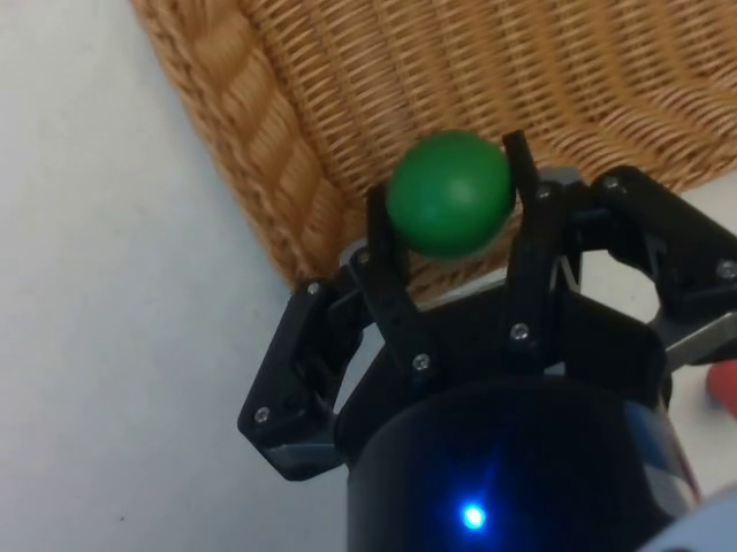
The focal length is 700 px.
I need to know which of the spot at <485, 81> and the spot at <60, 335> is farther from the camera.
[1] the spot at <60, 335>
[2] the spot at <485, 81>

1

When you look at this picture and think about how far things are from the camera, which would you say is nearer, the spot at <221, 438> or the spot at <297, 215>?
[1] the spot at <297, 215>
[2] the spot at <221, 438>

1

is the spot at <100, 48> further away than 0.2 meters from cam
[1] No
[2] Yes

2

